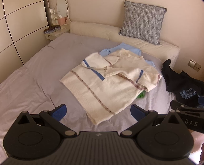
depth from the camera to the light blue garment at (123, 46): 83.6 cm
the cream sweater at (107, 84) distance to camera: 61.1 cm
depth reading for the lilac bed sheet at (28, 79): 75.2 cm
